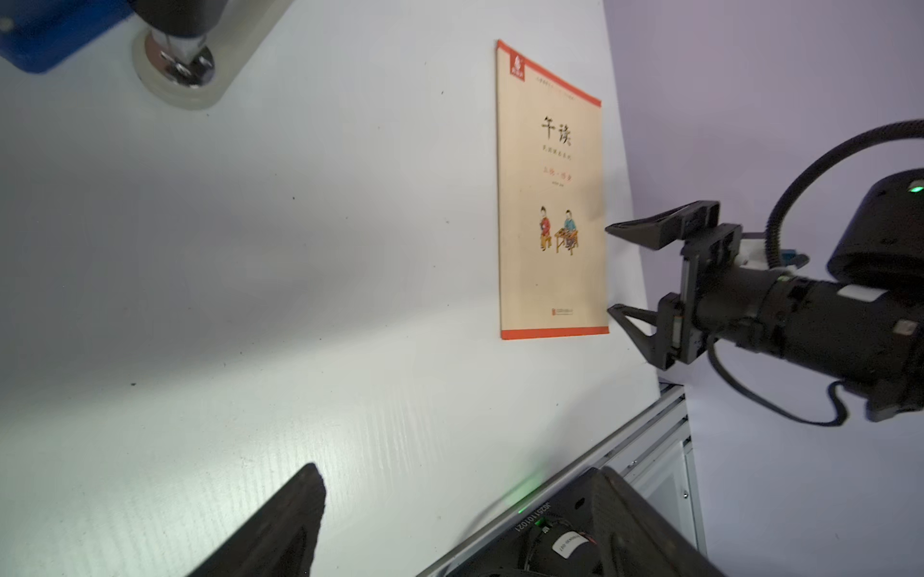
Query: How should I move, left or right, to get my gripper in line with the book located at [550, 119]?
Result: The lateral correction needed for the book located at [550, 119] is to the right.
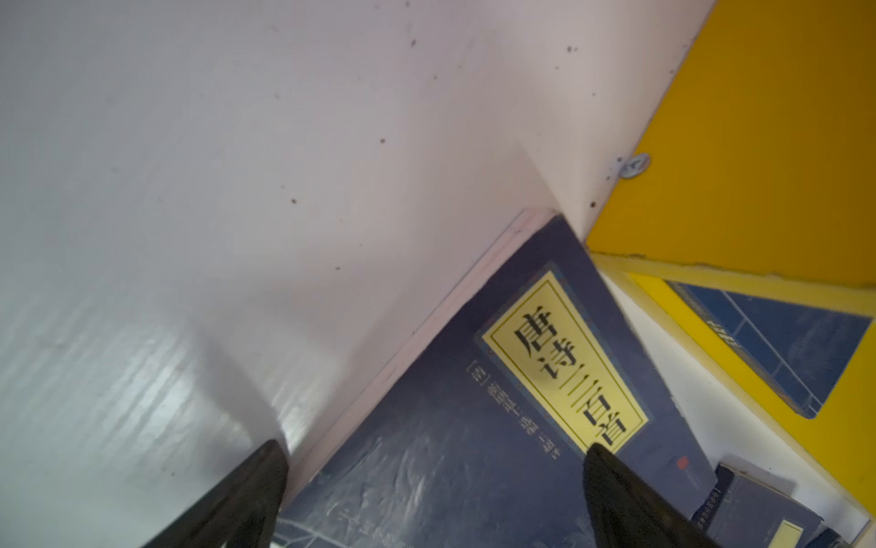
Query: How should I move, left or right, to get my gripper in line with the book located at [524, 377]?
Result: The lateral correction needed for the book located at [524, 377] is to the right.
